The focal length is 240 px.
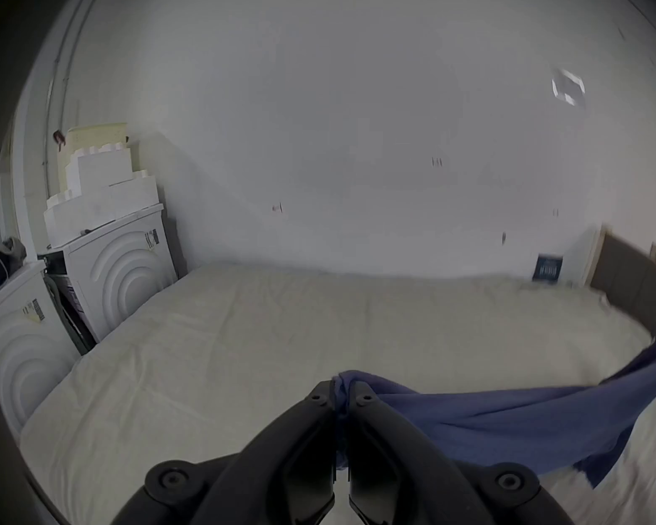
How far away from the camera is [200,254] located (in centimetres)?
117.5

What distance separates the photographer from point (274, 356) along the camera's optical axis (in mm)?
533

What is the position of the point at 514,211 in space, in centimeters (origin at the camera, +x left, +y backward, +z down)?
(-76.7, -77.7, -22.8)

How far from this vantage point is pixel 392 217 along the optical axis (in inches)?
35.79

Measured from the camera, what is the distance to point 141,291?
86.0 centimetres

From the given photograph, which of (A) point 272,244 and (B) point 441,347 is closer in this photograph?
(B) point 441,347

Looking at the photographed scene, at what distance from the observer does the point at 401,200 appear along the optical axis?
87.7 cm

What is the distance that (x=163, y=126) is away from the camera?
0.93 meters

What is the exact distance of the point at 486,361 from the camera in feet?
1.50

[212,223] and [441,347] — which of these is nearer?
[441,347]

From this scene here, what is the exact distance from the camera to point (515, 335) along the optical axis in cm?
51.7

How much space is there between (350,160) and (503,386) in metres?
0.87

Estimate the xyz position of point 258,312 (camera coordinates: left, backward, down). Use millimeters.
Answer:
(217, -709, 154)

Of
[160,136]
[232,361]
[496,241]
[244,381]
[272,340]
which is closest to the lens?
[244,381]

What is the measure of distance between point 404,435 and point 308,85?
103.8 centimetres

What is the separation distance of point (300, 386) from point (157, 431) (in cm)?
32.8

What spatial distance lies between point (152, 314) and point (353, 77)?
1129 mm

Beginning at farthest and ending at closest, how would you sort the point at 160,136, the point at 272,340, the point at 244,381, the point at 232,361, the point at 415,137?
the point at 160,136 > the point at 415,137 > the point at 272,340 > the point at 232,361 > the point at 244,381

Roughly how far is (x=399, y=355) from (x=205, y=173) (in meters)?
1.10

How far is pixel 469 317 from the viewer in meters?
0.63

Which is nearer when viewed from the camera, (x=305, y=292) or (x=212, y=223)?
(x=305, y=292)

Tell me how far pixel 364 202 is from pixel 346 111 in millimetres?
366

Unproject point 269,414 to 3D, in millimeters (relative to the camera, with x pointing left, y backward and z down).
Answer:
(116, -383, 287)
